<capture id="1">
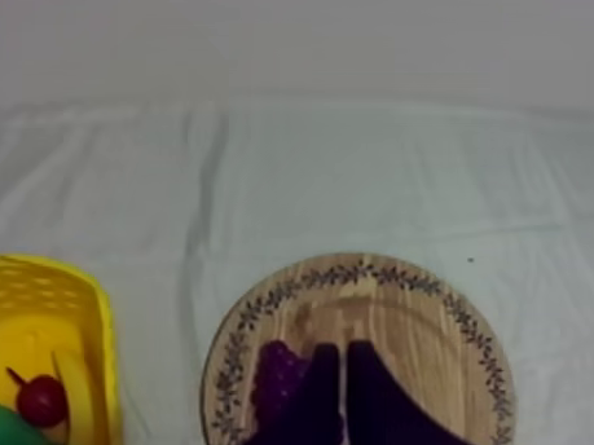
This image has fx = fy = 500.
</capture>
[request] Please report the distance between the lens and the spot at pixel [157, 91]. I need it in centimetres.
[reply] Estimated at 60.7 cm.
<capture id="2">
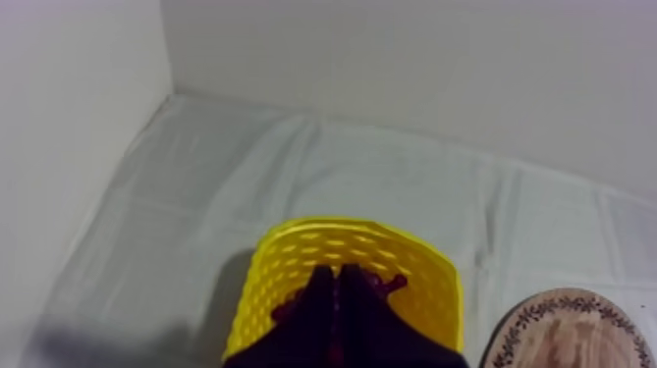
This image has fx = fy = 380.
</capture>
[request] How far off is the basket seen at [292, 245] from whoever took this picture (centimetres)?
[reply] About 37.0 cm from the camera.
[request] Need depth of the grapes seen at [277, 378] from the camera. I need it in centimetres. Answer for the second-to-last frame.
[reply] About 46.6 cm from the camera.
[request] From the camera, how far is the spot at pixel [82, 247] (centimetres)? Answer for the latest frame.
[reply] Around 43.0 cm.
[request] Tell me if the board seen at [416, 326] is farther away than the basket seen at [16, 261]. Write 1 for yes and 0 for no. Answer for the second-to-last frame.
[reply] 1
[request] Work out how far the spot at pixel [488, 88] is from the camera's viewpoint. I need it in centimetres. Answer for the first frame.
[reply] Somewhere near 68.7 cm.
